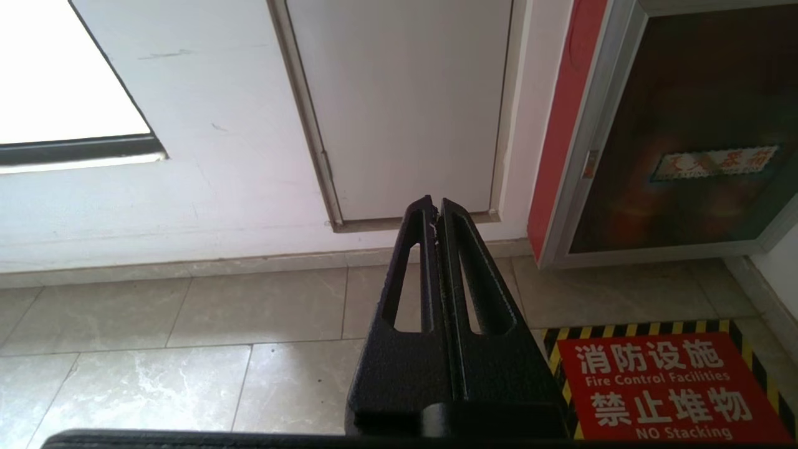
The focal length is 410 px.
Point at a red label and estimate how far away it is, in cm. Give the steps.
Pixel: (663, 387)
Edge pixels: (570, 387), (760, 387)
Size in pixels = 760 − 570 = 190 px
Physical size ≈ 51.9 cm
Distance = focal length × physical size ÷ size in pixels = 410 × 51.9 ÷ 190 = 112.0 cm
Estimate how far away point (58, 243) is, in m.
1.44
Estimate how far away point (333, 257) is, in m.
1.49
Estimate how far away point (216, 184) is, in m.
1.25
